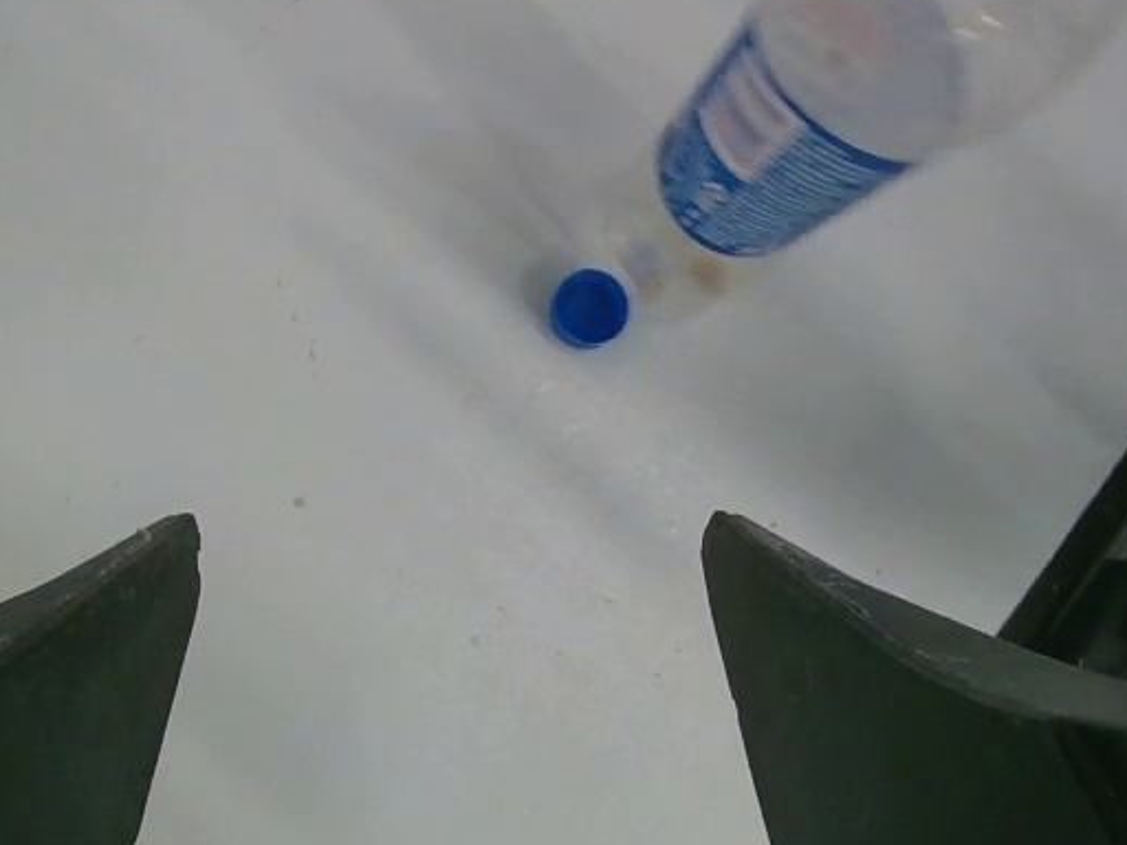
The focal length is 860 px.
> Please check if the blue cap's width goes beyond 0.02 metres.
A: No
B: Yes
B
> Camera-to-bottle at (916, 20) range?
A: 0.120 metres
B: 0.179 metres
B
